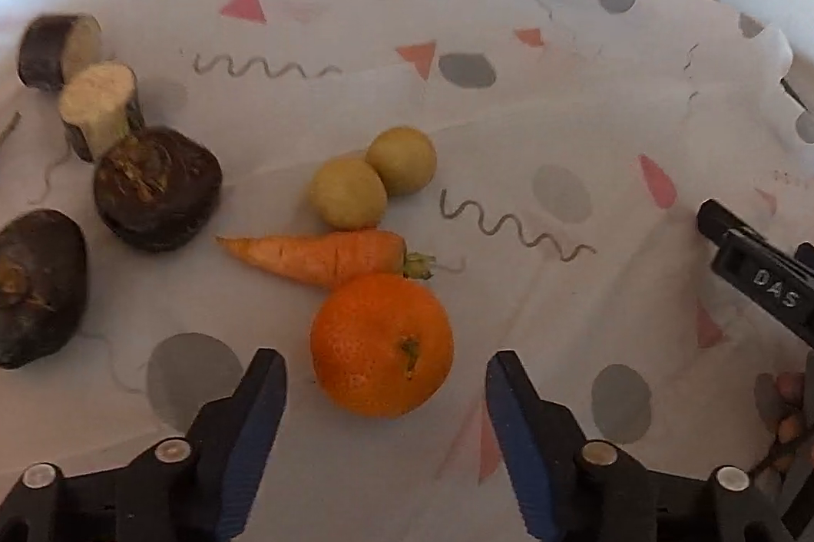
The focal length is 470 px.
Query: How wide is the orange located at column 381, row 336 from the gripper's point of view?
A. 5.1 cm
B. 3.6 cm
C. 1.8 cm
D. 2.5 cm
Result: B
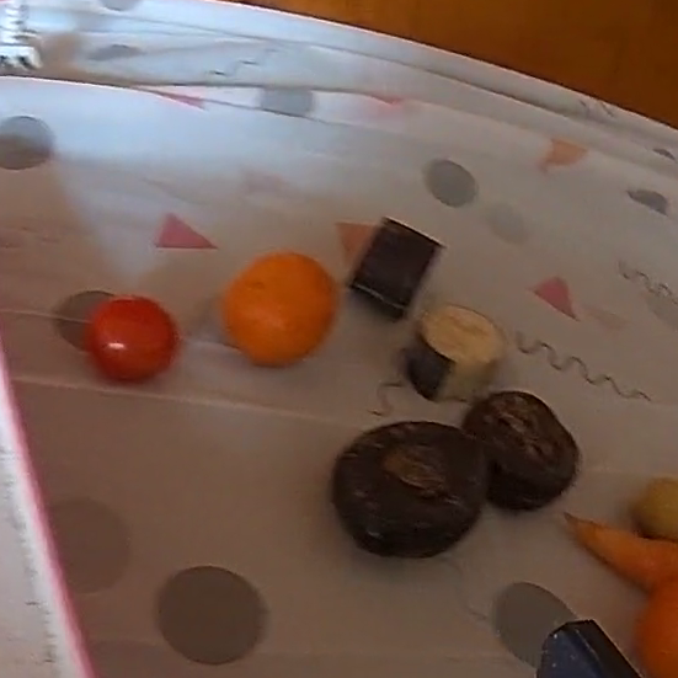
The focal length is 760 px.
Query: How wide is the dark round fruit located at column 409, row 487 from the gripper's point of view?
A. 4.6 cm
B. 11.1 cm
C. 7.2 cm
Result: A
